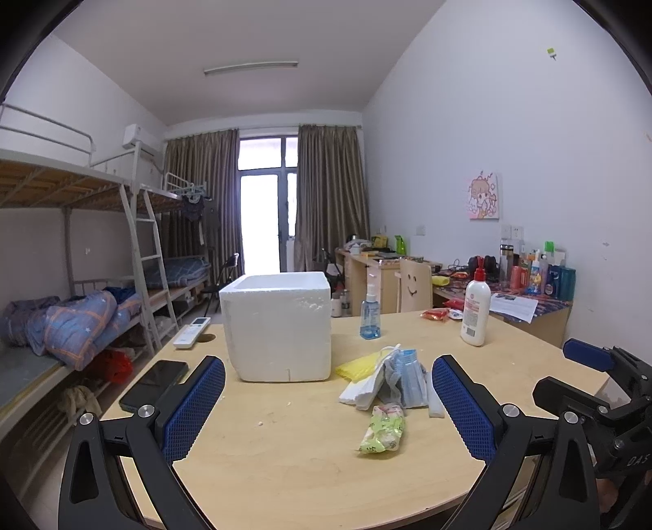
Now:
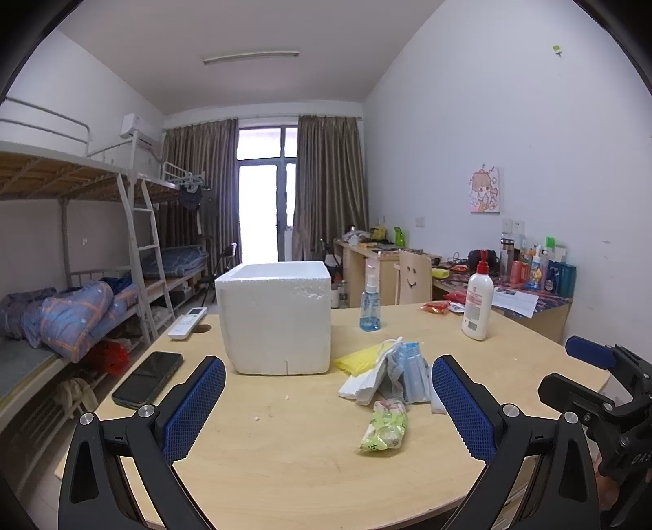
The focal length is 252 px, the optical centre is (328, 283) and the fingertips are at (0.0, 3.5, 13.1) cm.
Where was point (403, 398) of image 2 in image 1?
[401, 403]
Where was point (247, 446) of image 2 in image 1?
[249, 451]
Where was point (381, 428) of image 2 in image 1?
[379, 431]
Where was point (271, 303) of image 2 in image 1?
[273, 314]
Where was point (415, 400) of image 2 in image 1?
[413, 405]
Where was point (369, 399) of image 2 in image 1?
[368, 404]
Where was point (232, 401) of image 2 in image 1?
[236, 409]
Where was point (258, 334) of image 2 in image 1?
[261, 343]
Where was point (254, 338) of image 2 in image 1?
[257, 347]
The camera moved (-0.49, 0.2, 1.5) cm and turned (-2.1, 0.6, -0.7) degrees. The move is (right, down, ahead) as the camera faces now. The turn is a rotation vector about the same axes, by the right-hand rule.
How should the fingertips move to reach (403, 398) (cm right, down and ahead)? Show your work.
Same point in image 1: (401, 403)
Lens distortion: too large to triangulate
Depth ≈ 30.0 cm
Right of the camera ≈ 10.1 cm
Down from the camera ≈ 15.3 cm
From the fingertips = (right, down, depth) - fingertips = (10.1, 15.3, 30.0) - (0.0, 3.5, 13.1) = (10.1, 11.8, 16.9) cm
Would closing now pinch that exact spot? no
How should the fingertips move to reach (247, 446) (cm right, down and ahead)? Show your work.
Same point in image 1: (249, 451)
Lens distortion: too large to triangulate
Depth ≈ 23.6 cm
Right of the camera ≈ -9.4 cm
Down from the camera ≈ 18.9 cm
From the fingertips = (right, down, depth) - fingertips = (-9.4, 18.9, 23.6) - (0.0, 3.5, 13.1) = (-9.4, 15.4, 10.5) cm
Would closing now pinch that exact spot? no
